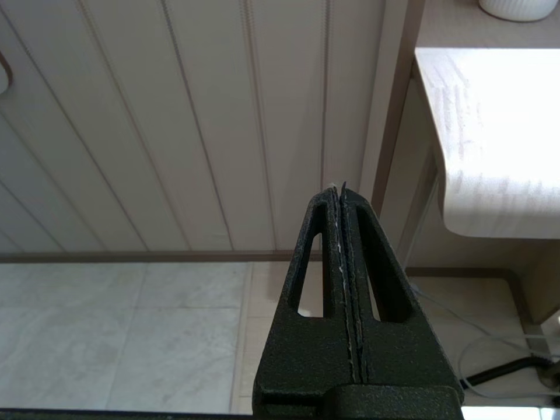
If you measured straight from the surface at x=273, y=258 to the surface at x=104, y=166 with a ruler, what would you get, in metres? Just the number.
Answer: 0.468
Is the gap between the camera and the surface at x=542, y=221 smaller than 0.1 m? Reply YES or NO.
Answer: NO
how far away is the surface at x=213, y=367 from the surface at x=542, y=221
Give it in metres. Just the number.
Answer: 0.776
